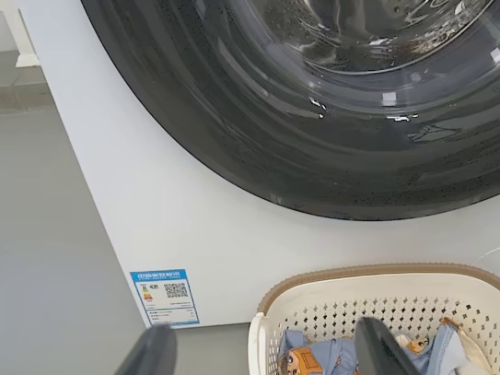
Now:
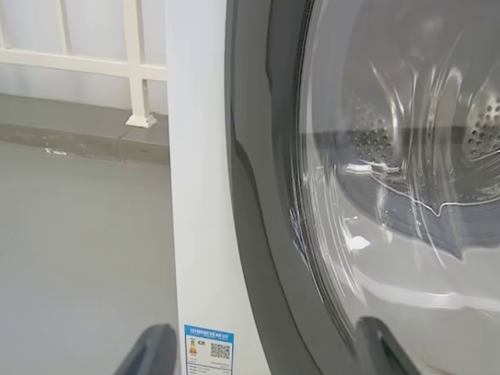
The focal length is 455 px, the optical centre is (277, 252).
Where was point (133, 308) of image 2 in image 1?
[78, 266]
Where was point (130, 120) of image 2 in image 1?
[19, 61]
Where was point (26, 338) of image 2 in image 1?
out of view
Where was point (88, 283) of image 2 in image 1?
[23, 252]
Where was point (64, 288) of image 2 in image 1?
out of view
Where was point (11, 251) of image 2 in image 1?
out of view
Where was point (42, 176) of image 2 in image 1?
out of view
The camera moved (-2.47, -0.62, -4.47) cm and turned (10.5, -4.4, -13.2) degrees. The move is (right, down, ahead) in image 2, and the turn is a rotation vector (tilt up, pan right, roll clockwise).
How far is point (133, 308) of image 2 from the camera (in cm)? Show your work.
Match in image 1: (78, 266)
Lens distortion: small
Without the rotation = (78, 266) rotated by (-10.5, 4.4, 13.2) degrees = (108, 307)
Disparity in x = 108 - 133 = -25 px
Pixels from centre = 108 - 277 = -169 px
Depth = (focal length · move right - pixels from centre · move ahead) / disparity = (455 · (-2.47) - (-169) · (-4.47)) / (-25) = (-1123.85 - 755.43) / (-25) = -1879.28 / (-25) = 75.2 cm
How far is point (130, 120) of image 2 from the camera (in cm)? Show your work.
Match in image 1: (19, 61)
Lens distortion: small
Without the rotation = (19, 61) rotated by (-10.5, 4.4, 13.2) degrees = (114, 113)
Disparity in x = 114 - 130 = -16 px
Pixels from centre = 114 - 277 = -163 px
Depth = (focal length · move right - pixels from centre · move ahead) / disparity = (455 · (-2.47) - (-163) · (-4.47)) / (-16) = (-1123.85 - 728.61) / (-16) = -1852.46 / (-16) = 115.8 cm
